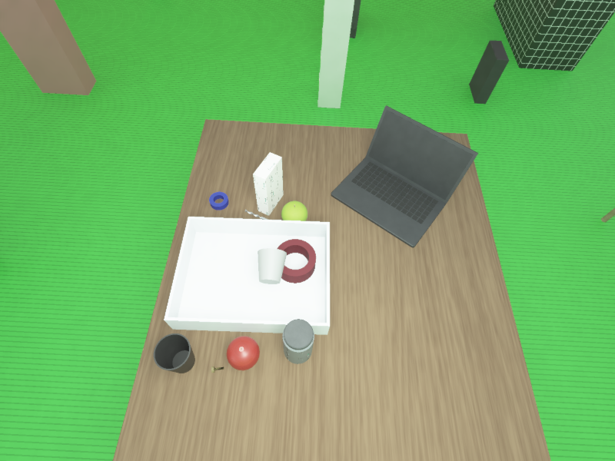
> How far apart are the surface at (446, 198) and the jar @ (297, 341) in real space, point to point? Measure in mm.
682 mm
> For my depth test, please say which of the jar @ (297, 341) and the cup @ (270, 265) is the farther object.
the cup
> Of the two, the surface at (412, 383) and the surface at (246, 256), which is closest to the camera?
the surface at (412, 383)
